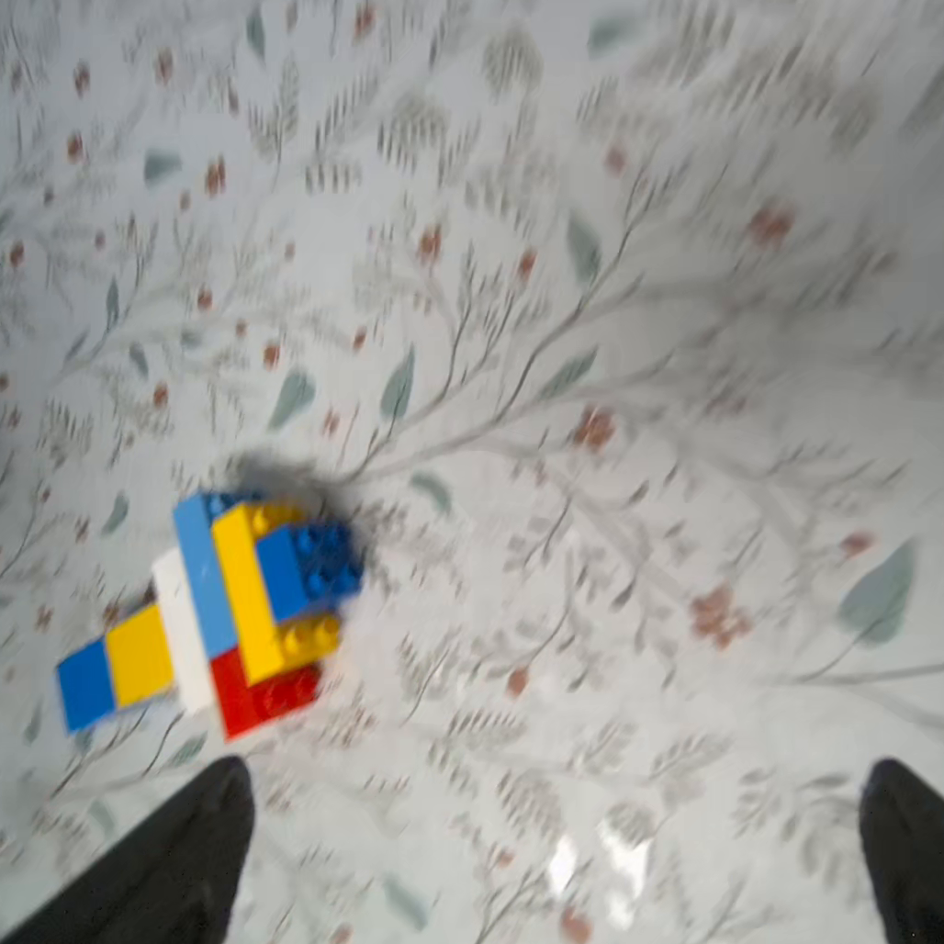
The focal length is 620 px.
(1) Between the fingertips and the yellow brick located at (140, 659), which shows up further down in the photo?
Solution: The fingertips.
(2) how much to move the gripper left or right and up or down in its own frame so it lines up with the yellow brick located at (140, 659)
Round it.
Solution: Left by 19 centimetres, down by 11 centimetres.
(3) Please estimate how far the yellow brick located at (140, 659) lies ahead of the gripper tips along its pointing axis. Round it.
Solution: Approximately 14 centimetres.
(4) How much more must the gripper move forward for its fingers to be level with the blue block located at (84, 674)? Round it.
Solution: Approximately 15 centimetres.
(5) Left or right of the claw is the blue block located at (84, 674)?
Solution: Left.
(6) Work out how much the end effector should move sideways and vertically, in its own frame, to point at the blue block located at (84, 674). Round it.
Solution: Left by 22 centimetres, down by 13 centimetres.
